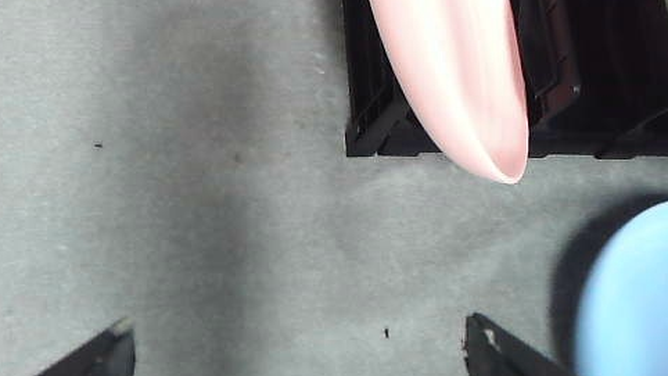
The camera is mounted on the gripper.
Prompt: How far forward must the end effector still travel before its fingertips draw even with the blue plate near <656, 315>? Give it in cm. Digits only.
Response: 21.2

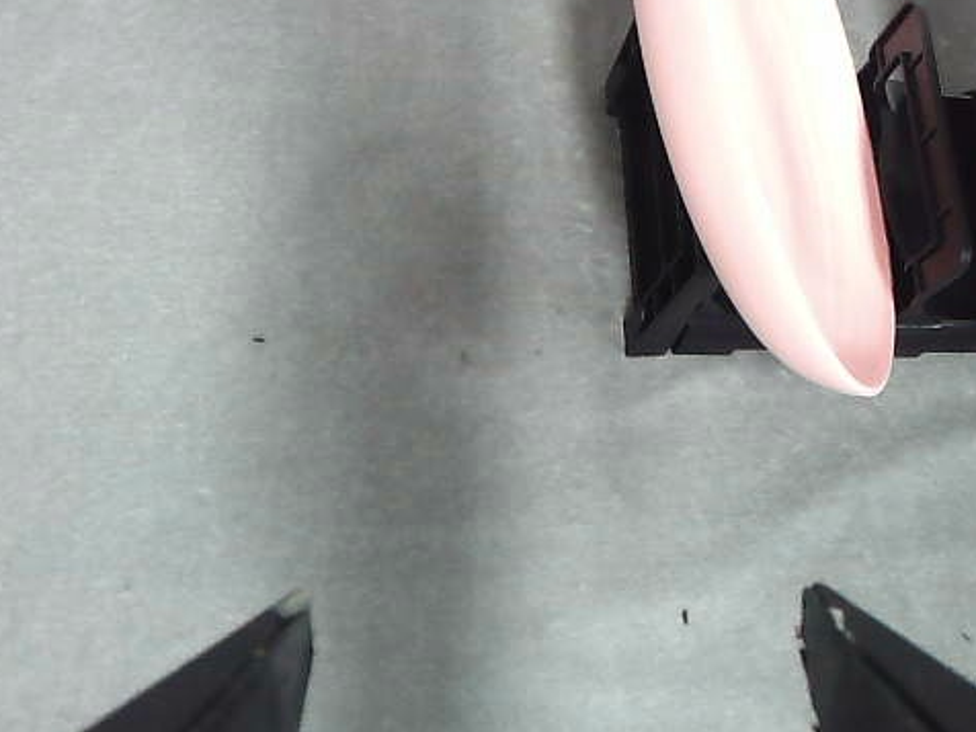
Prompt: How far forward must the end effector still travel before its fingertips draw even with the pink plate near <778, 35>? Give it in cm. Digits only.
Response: 21.6

